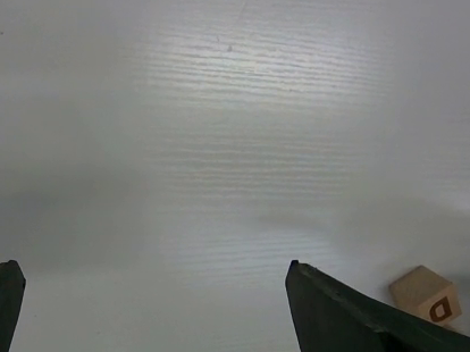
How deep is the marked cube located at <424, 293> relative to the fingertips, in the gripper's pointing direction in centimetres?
roughly 7.2 cm

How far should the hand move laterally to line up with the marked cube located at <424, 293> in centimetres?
right 18.1 cm

